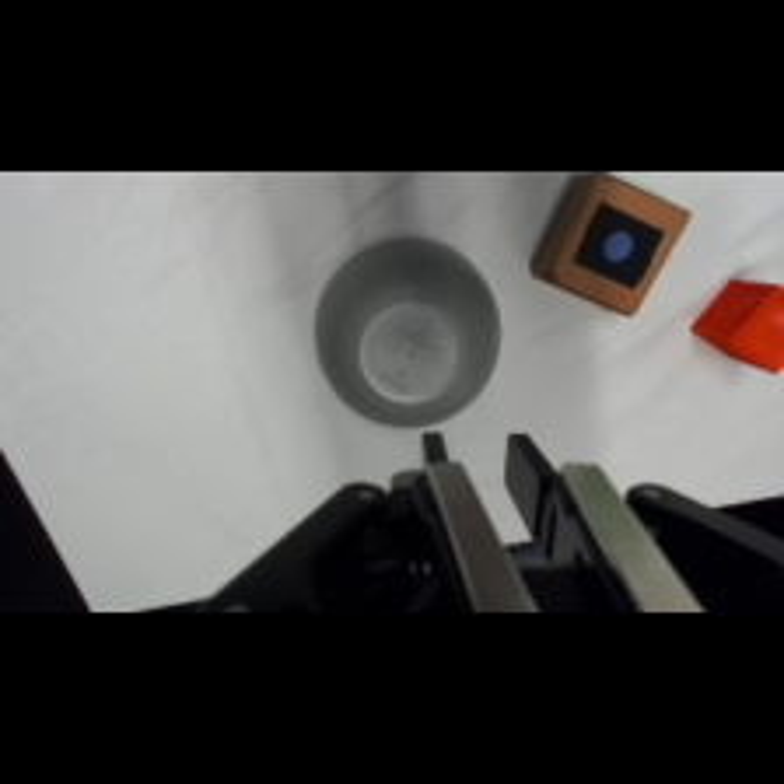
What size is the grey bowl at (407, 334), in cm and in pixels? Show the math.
Real size ≈ 16.5 cm
Edges: (407, 239), (407, 425)
Size in the image = 425 - 239 = 186 px
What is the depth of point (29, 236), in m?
0.370
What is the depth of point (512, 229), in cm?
37.7
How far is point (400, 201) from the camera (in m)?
0.367
